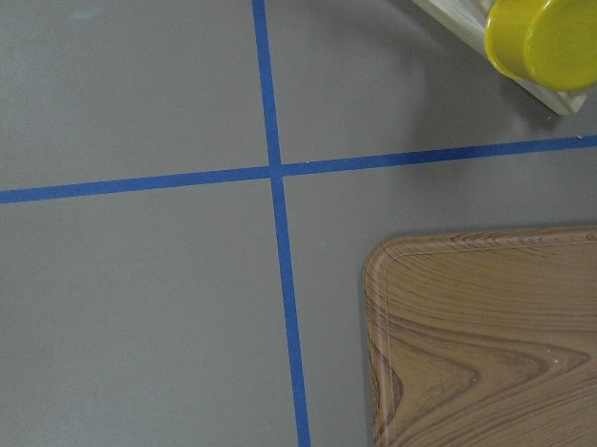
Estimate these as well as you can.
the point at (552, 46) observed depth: 0.281 meters
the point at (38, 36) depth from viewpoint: 0.359 meters
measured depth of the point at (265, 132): 0.368 meters
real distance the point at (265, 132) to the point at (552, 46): 0.211 meters
